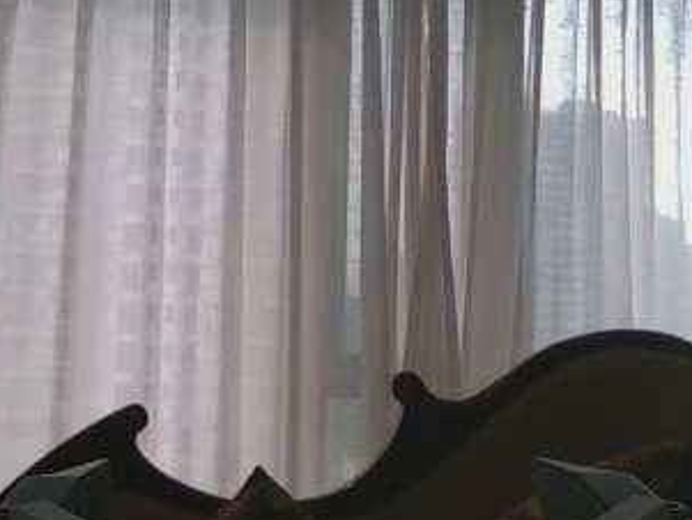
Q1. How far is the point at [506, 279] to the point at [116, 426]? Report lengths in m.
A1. 1.28m

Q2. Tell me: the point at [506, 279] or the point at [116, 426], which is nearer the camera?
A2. the point at [116, 426]

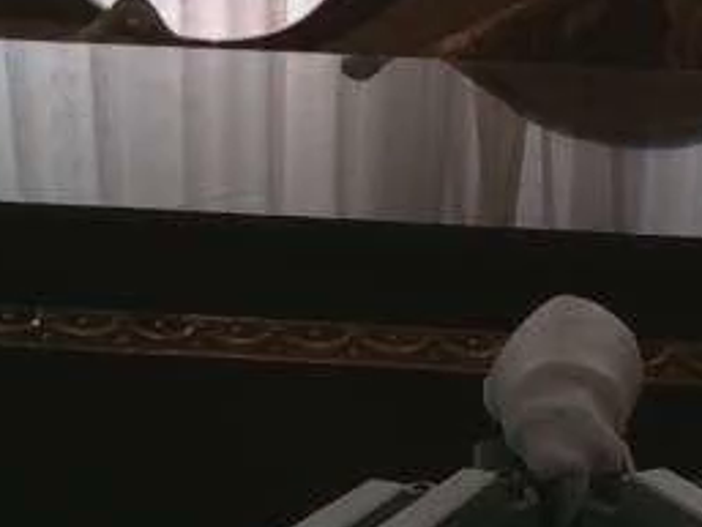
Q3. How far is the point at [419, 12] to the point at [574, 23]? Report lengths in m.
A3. 0.35m

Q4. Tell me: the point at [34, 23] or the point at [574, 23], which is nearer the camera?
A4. the point at [574, 23]

